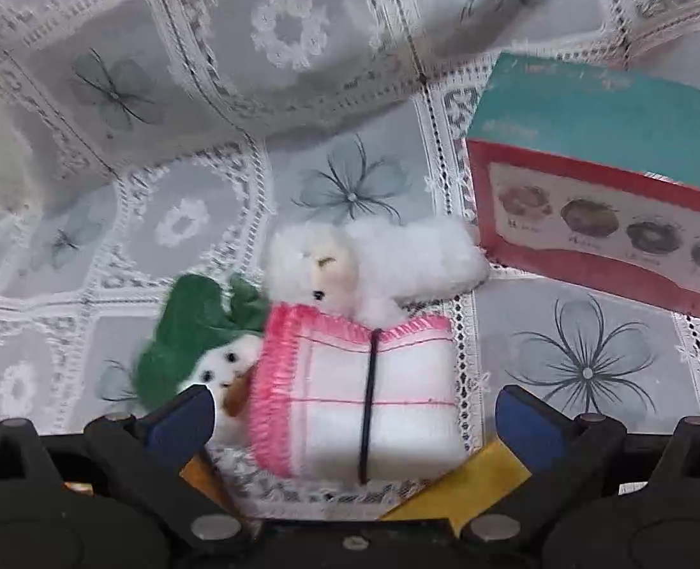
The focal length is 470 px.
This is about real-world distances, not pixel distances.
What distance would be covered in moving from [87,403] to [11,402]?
3.25 inches

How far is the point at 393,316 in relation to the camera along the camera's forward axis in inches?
8.97

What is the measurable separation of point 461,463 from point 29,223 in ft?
1.37

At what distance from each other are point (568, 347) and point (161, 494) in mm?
204

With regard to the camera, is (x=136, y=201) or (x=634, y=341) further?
(x=136, y=201)

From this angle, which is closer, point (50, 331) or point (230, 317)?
point (230, 317)

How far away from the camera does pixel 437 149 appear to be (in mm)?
284

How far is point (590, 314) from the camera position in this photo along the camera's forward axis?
8.62 inches

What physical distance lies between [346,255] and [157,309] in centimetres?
14.5

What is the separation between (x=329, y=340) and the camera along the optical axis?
180 mm

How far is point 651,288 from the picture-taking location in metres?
0.20

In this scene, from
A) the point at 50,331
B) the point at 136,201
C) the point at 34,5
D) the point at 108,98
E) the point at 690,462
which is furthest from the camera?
the point at 136,201

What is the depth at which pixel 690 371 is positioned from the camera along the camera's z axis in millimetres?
185

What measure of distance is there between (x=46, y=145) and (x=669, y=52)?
1.376ft

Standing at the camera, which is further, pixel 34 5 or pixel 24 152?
pixel 24 152

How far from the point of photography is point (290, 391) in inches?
6.53

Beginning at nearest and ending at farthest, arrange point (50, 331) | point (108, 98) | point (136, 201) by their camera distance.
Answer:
point (108, 98)
point (50, 331)
point (136, 201)

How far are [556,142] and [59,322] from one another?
334 millimetres

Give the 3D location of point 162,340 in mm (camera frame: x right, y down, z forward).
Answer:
(-92, 27, 220)

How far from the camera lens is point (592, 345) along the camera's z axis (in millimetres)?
212

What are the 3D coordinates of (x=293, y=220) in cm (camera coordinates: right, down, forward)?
(-3.6, -4.1, 30.2)

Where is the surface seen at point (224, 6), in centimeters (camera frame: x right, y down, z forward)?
(-7.0, -15.2, 22.4)

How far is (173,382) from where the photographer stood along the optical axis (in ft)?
0.67
